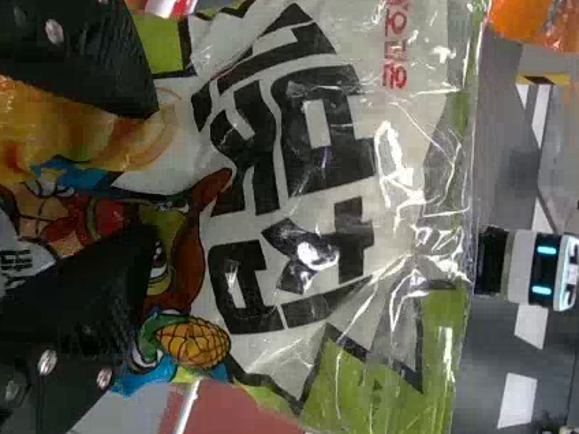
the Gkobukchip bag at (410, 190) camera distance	12.9cm.
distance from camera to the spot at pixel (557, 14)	18.2cm.
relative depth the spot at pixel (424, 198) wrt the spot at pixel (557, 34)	-5.4cm.
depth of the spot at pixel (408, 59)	12.7cm.
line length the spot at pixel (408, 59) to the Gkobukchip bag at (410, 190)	3.2cm.
